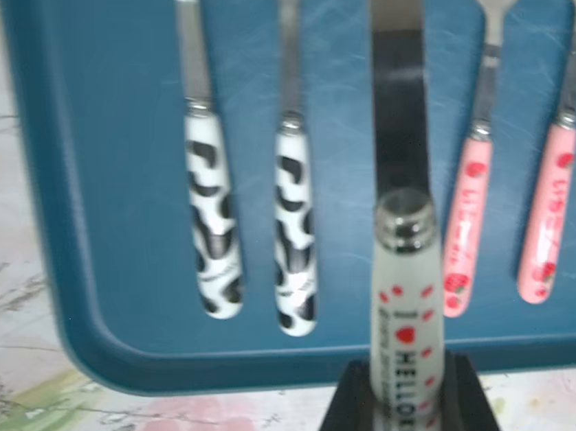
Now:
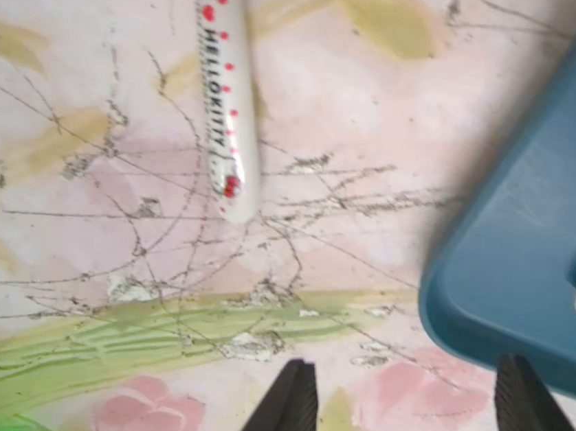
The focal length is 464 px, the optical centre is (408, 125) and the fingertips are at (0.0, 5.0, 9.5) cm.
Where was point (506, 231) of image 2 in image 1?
[120, 274]
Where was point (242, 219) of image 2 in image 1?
out of view
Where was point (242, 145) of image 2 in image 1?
out of view
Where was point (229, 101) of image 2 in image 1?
out of view
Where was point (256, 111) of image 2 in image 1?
out of view
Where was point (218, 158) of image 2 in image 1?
out of view
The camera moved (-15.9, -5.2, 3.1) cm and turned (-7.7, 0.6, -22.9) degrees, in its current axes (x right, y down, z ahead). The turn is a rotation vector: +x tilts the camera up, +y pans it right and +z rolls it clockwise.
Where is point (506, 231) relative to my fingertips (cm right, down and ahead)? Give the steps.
Match in image 1: (120, 274)
Lens distortion: small
Corrected for the turn = (120, 274) rotated by (7.7, -0.6, 22.9) degrees = (95, 88)
Parallax in x = 95 − 506 = -411 px
Pixels from centre = 95 − 408 = -313 px
Depth = (focal length × move right − pixels from centre × move ahead) / parallax = (464 × (-15.9) − (-313) × 3.1) / (-411) = (-7377.6 − (-970.3)) / (-411) = -6407.3 / (-411) = 15.6 cm
Right of the camera ≈ 3.3 cm
Down from the camera ≈ 3.3 cm
From the fingertips = (right, down, depth) − fingertips = (3.3, 3.3, 15.6) − (0.0, 5.0, 9.5) = (3.3, -1.7, 6.1) cm
Between the fingers? no
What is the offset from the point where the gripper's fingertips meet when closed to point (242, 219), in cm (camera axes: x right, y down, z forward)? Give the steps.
Match in image 1: out of view, so can't triangulate
Estimated depth ≈ 14.6 cm
Right of the camera ≈ -5.2 cm
Down from the camera ≈ 2.8 cm
From the fingertips = (right, down, depth) − fingertips = (-5.2, 2.8, 14.6) − (0.0, 5.0, 9.5) = (-5.2, -2.2, 5.1) cm
Between the fingers? no
